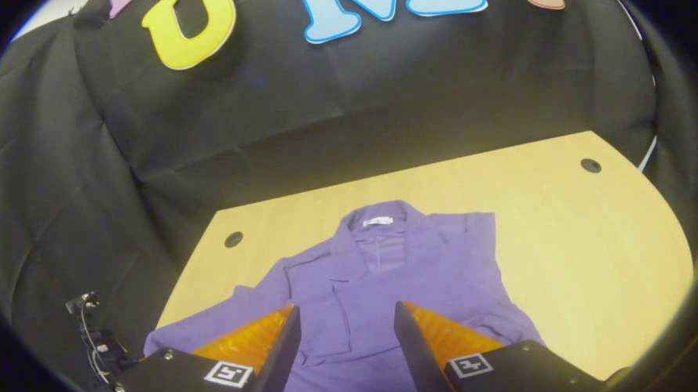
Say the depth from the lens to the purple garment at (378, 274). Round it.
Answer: 35cm or so.
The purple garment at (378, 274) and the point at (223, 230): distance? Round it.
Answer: ~47cm
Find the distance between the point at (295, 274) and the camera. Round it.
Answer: I'd estimate 41cm.
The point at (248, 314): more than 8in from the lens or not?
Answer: Yes.
